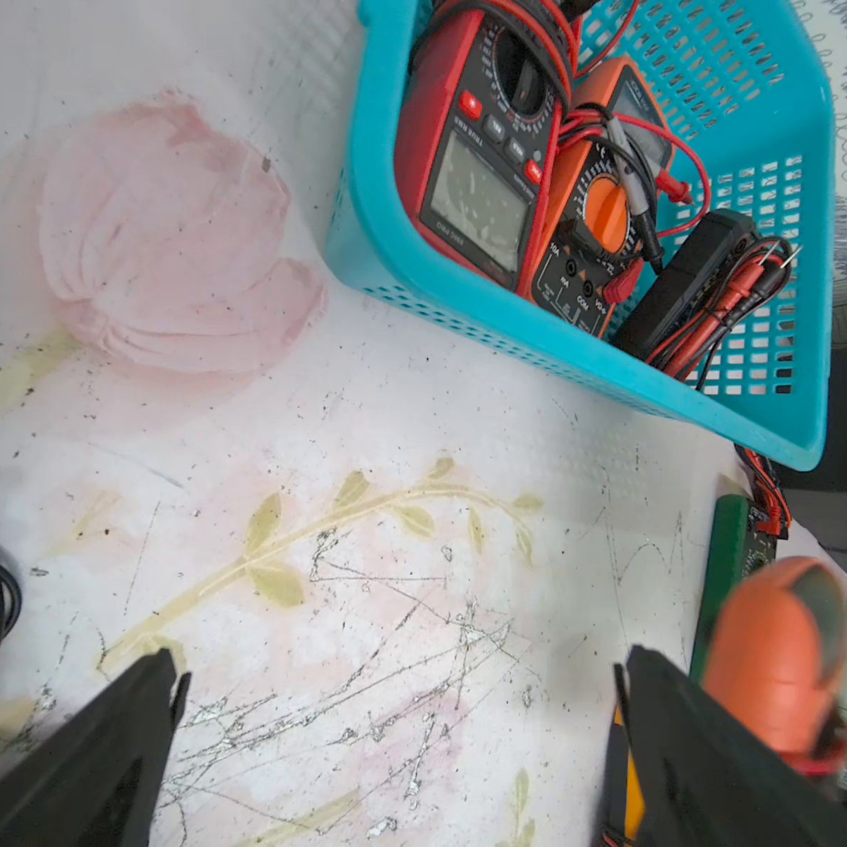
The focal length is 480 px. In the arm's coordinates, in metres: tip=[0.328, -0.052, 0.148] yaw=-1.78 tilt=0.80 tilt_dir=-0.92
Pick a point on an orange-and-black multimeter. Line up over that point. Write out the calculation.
Orange-and-black multimeter: pixel (590, 236)
Spot straight below the gripper: (230, 569)
Offset right in the picture ~ 0.171 m
Offset up in the picture ~ 0.159 m
Picture right, in the arm's axes = (cos(yaw), sin(yaw)) = (cos(-1.78), sin(-1.78)) = (-0.208, -0.978)
Picture up, in the arm's axes = (-sin(yaw), cos(yaw)) = (0.978, -0.208)
Move = offset right * picture right + offset up * picture up = 0.171 * (-0.208, -0.978) + 0.159 * (0.978, -0.208) = (0.120, -0.200) m
New position = tip + move = (0.328, -0.052) + (0.120, -0.200) = (0.448, -0.252) m
Distance to move = sqrt(0.120**2 + (-0.200)**2) = 0.233 m
Already lined up (within 0.02 m)? 0.233 >= 0.02, so no
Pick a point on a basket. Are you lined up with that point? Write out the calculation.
Basket: pixel (731, 65)
Spot straight below the gripper: (230, 569)
Offset right in the picture ~ 0.294 m
Offset up in the picture ~ 0.292 m
Picture right, in the arm's axes = (cos(yaw), sin(yaw)) = (cos(-1.78), sin(-1.78)) = (-0.208, -0.978)
Picture up, in the arm's axes = (-sin(yaw), cos(yaw)) = (0.978, -0.208)
Move = offset right * picture right + offset up * picture up = 0.294 * (-0.208, -0.978) + 0.292 * (0.978, -0.208) = (0.224, -0.348) m
New position = tip + move = (0.328, -0.052) + (0.224, -0.348) = (0.552, -0.400) m
Distance to move = sqrt(0.224**2 + (-0.348)**2) = 0.414 m
Lined up (within 0.02 m)? 0.414 >= 0.02, so no
